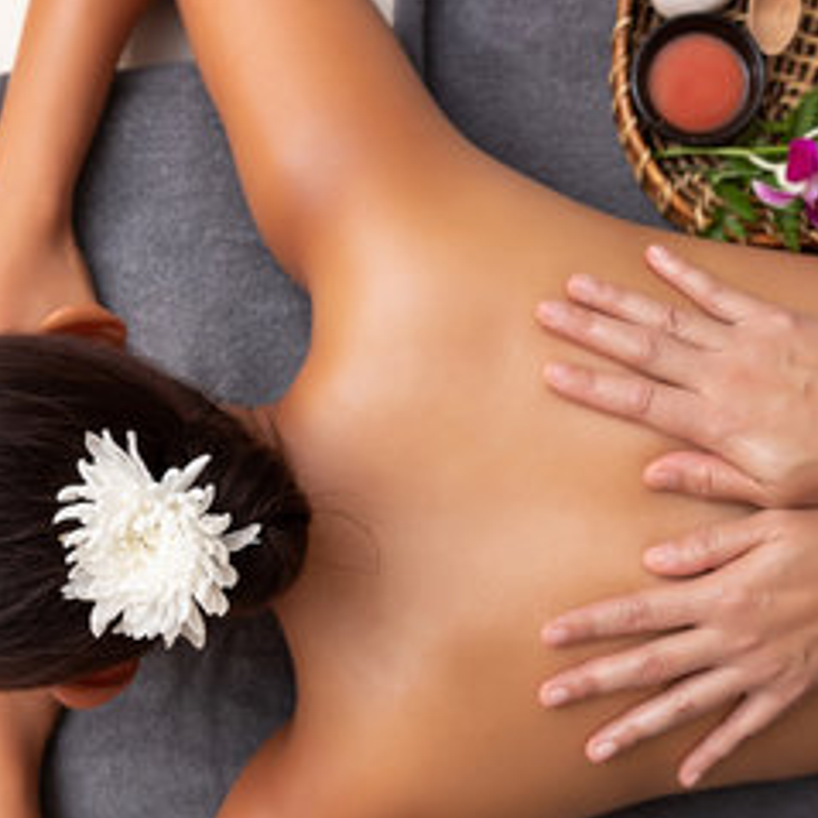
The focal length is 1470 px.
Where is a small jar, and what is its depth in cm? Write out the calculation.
Pixel: (699, 80)
Opposite edges: (631, 94), (764, 63)
Span in pixels = sqrt((764 - 631)^2 + (94 - 63)^2) = 137 px
True span ≈ 6.6 cm
Distance from the camera = focal length * true span / span in pixels = 1470 * 6.6 / 137 = 70.8 cm
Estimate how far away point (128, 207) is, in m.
0.740
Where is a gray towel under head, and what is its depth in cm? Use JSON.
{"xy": [193, 333], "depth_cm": 73.5}
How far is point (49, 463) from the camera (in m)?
0.512
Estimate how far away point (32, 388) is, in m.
0.520
